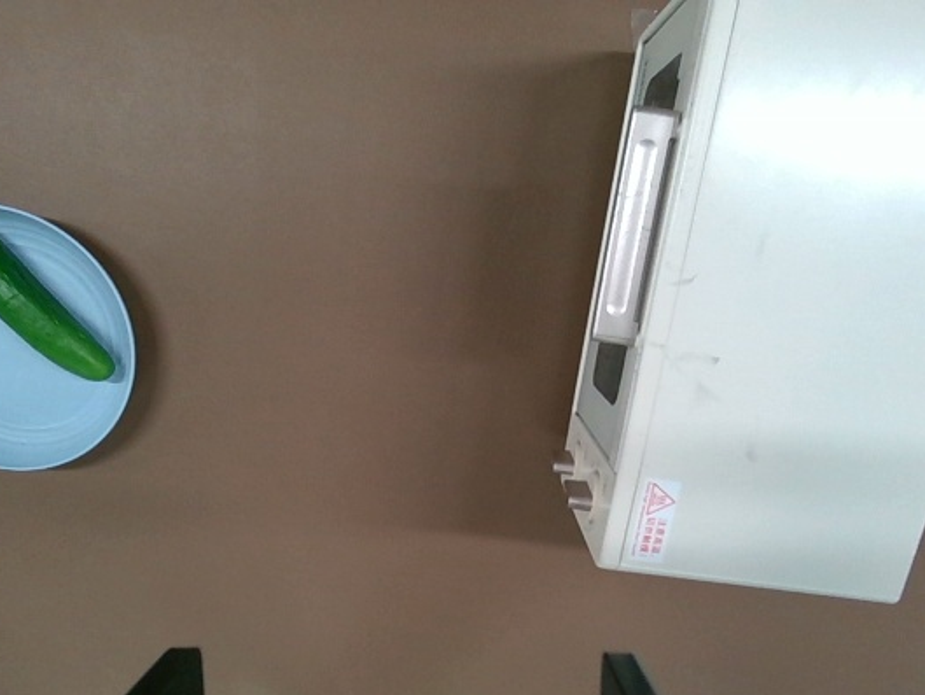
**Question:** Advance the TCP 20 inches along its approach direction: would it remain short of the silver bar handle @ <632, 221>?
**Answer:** No.

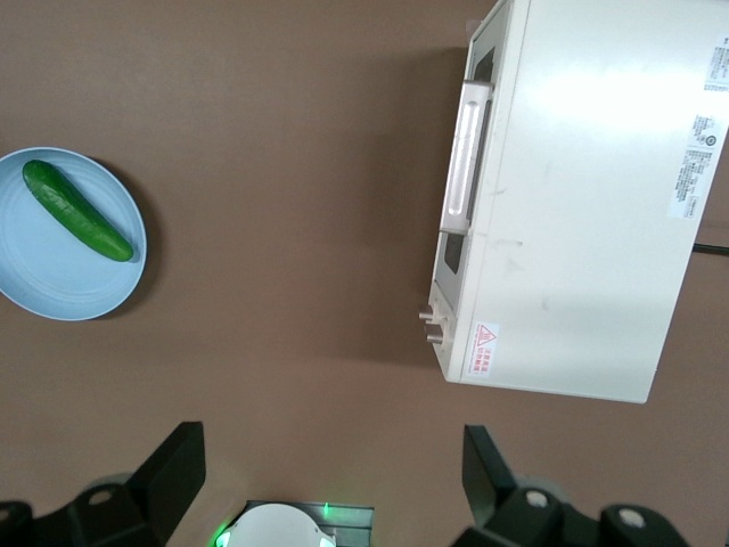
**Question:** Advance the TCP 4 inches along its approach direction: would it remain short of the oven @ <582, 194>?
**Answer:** Yes.

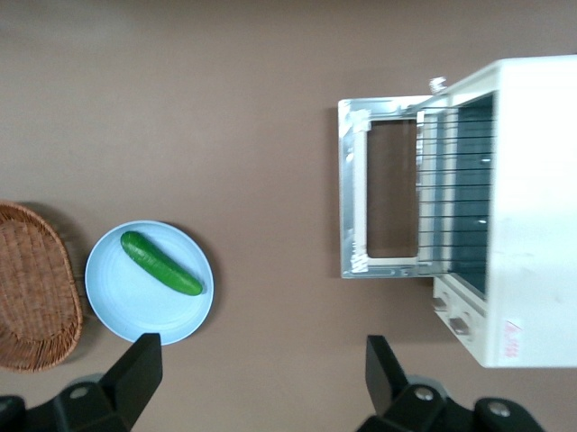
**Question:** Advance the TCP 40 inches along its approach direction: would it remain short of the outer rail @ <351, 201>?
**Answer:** No.

